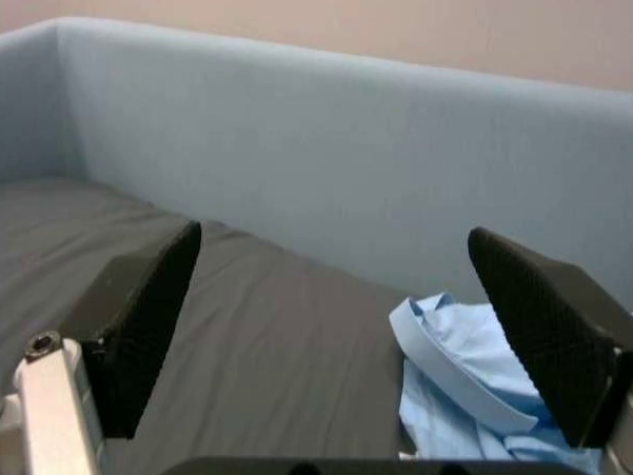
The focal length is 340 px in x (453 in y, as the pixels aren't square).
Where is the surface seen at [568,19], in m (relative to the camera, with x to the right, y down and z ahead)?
(0.518, -0.337, 0.715)

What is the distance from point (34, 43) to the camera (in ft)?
2.982

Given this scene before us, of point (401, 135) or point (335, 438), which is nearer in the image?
point (335, 438)

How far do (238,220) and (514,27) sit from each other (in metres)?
0.724

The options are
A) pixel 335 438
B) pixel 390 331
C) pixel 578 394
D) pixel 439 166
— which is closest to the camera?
pixel 578 394

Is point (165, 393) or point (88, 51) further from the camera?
point (88, 51)

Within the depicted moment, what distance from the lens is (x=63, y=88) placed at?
1.005 meters

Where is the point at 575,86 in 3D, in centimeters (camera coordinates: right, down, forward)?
(54.8, -23.9, 73.5)

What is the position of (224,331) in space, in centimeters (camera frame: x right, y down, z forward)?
(-12.8, 9.8, 47.2)

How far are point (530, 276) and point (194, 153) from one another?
36.49 inches

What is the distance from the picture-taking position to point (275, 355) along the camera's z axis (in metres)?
0.454

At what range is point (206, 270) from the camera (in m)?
0.579

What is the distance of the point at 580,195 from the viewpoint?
66.2 cm

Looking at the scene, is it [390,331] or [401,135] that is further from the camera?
[401,135]

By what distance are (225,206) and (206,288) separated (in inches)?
15.84

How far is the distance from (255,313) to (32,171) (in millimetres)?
895

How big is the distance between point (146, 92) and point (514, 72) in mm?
921

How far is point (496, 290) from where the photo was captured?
113mm

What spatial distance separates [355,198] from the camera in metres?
0.798

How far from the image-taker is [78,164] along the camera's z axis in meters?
1.056

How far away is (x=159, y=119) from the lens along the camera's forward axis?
932 millimetres

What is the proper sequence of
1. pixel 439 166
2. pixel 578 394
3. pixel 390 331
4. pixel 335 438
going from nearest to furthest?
pixel 578 394, pixel 335 438, pixel 390 331, pixel 439 166

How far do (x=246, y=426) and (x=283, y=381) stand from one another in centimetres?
6.3
